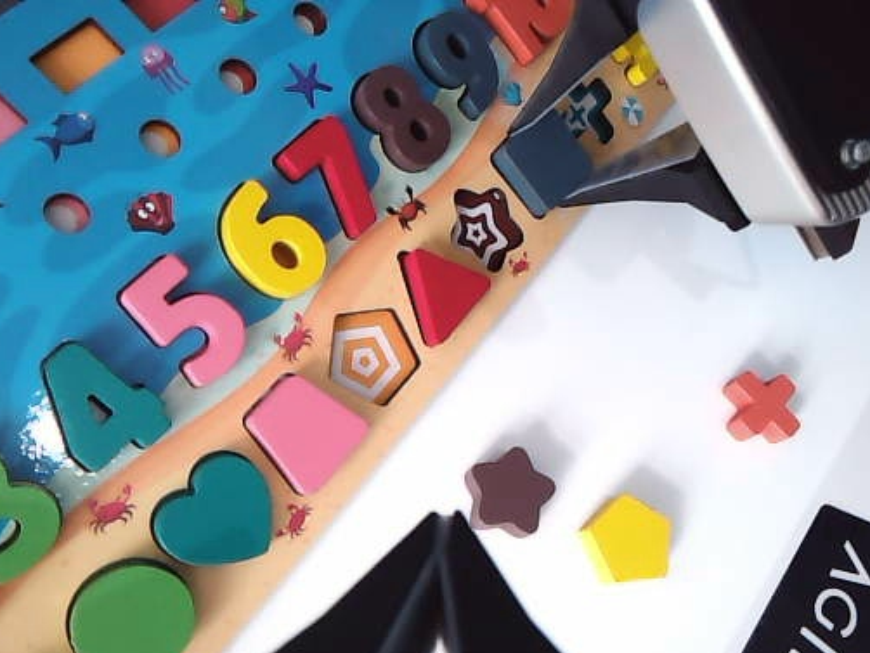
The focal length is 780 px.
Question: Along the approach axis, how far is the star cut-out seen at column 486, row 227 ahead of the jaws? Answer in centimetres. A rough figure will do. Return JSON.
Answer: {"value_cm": 21}

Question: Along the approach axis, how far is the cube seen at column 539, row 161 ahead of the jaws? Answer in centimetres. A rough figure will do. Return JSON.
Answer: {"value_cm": 22}

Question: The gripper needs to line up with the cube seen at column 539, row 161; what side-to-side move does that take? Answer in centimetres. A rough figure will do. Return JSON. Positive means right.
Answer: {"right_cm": 2}

